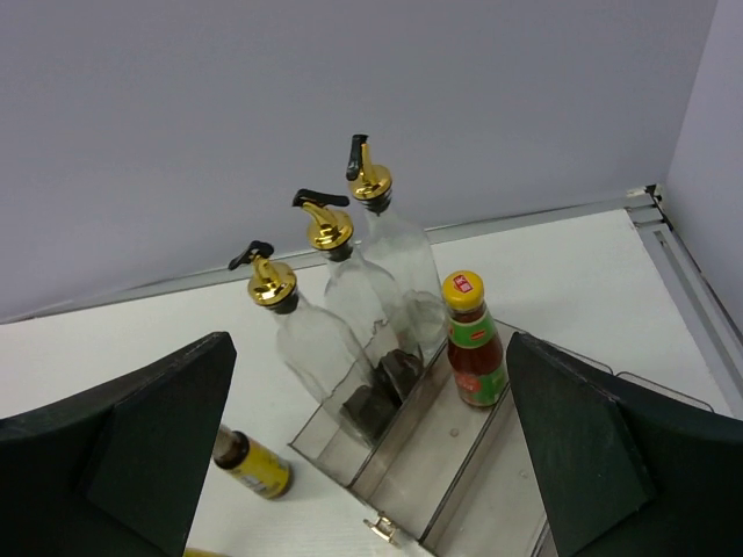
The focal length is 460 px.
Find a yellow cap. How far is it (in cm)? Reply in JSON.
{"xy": [462, 289], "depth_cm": 35.8}
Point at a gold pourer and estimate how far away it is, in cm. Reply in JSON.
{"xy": [272, 283], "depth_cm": 31.5}
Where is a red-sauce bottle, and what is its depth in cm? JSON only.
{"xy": [476, 348], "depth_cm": 39.7}
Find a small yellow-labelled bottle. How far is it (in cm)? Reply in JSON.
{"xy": [257, 467], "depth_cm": 43.7}
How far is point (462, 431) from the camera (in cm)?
48.0
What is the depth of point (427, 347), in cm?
49.0
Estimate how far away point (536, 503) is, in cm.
42.0
